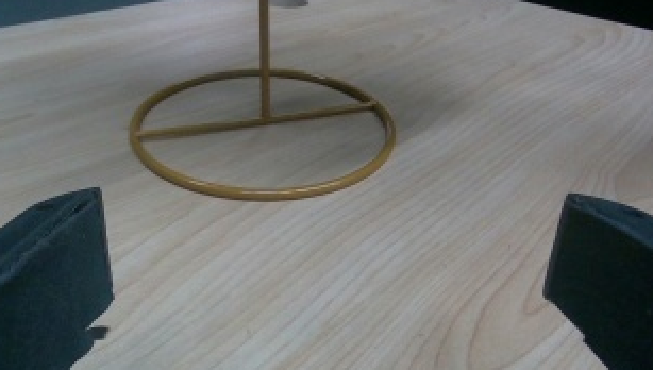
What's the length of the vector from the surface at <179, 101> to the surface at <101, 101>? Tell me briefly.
About 5.2 centimeters apart.

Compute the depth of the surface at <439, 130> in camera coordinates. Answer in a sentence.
The surface at <439, 130> sits about 29.4 centimeters away.

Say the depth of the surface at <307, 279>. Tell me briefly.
About 18.0 centimeters.

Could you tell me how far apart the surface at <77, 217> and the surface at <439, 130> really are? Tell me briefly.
Somewhere around 25.0 centimeters.

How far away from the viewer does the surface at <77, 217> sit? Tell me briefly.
About 7.4 centimeters from the camera.

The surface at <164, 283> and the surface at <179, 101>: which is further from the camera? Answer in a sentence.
That would be the surface at <179, 101>.

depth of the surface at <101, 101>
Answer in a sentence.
It's 29.3 centimeters away.

